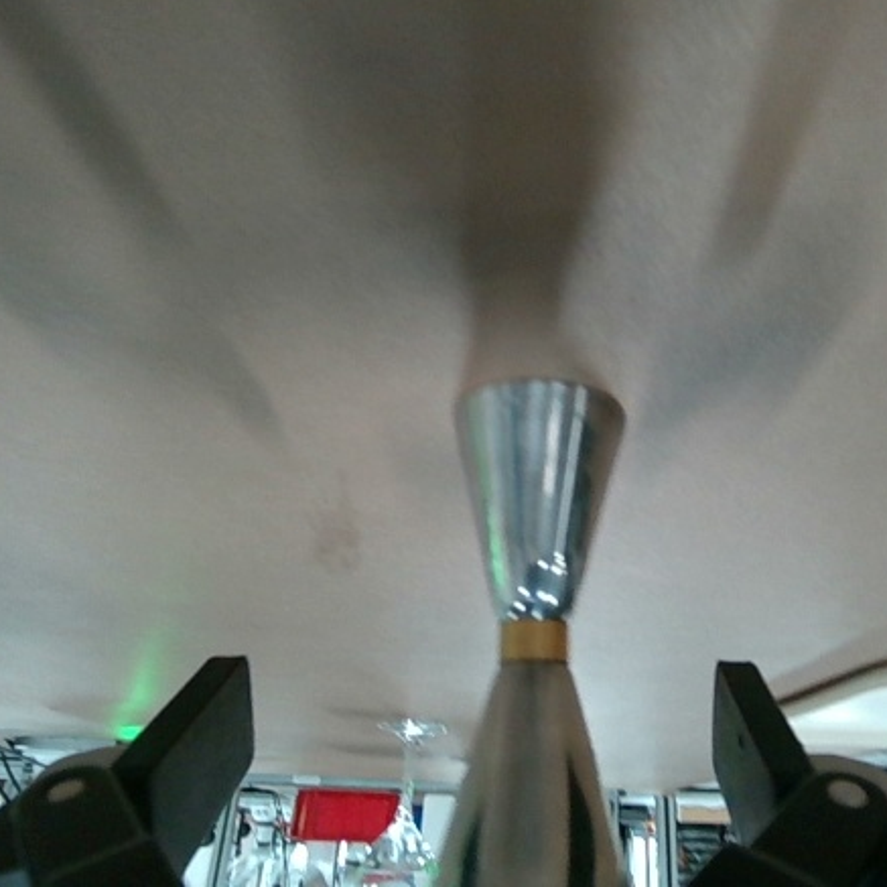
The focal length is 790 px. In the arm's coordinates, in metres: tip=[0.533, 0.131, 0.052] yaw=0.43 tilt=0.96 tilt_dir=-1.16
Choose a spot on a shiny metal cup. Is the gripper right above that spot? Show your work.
Shiny metal cup: at (536, 439)
Where the gripper would land: (488, 581)
Error right in the picture ≈ 0.010 m
Error up in the picture ≈ 0.023 m
Picture right, in the arm's axes = (cos(yaw), sin(yaw)) = (cos(0.43), sin(0.43)) = (0.909, 0.417)
Picture up, in the arm's axes = (-sin(yaw), cos(yaw)) = (-0.417, 0.909)
Move = error right × picture right + error up × picture up = 0.010 × (0.909, 0.417) + 0.023 × (-0.417, 0.909) = (-0.001, 0.025) m
Goal = tip + move = (0.533, 0.131) + (-0.001, 0.025) = (0.532, 0.156) m
Length of the move = √((-0.001)² + 0.025²) = 0.025 m
Lined up (within 0.02 m)? 0.025 ≥ 0.02, so no
